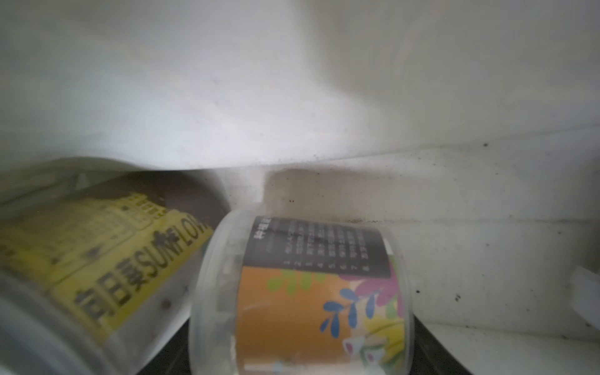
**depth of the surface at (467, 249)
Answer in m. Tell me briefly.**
It's roughly 0.104 meters from the lens.

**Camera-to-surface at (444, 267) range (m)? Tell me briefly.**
The camera is 0.106 meters from the surface at (444, 267).

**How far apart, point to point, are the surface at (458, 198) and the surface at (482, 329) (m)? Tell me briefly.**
Estimated: 0.058 meters.

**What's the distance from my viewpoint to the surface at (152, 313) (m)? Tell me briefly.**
It's 0.075 meters away.

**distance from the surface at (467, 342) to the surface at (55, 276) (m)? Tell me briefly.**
Around 0.159 meters.

